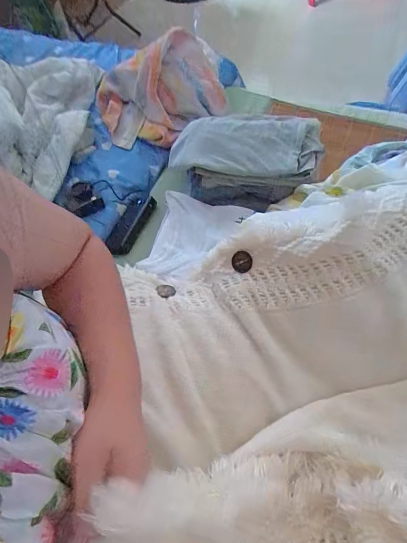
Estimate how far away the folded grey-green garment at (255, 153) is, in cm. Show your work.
Edges: (173, 144), (321, 152)
Actual span ~ 31.0 cm
Span in the image = sqrt((321 - 173)**2 + (152 - 144)**2) = 148 px
Focal length ~ 350 px
Distance = focal length * actual span / span in the image = 350 * 31.0 / 148 = 73.3 cm
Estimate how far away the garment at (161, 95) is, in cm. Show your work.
Edges: (106, 127), (216, 57)
Actual span ~ 34.0 cm
Span in the image = sqrt((216 - 106)**2 + (127 - 57)**2) = 130 px
Distance = focal length * actual span / span in the image = 350 * 34.0 / 130 = 91.5 cm
